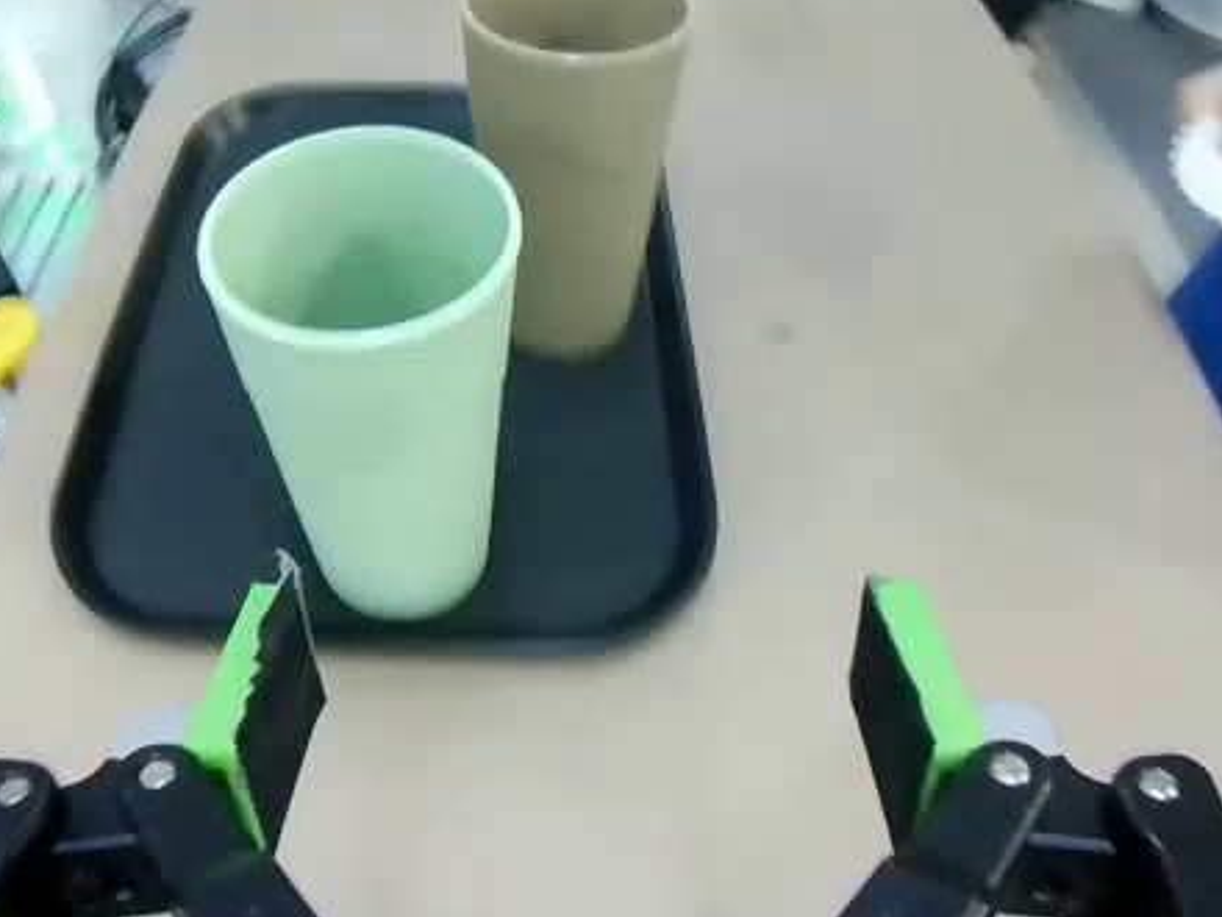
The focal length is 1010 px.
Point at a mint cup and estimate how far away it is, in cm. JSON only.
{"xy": [365, 362], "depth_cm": 24.0}
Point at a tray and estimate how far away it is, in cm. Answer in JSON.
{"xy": [148, 468], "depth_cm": 39.2}
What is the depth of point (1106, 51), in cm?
252.0
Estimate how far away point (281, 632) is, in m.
0.126
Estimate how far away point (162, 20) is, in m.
0.837
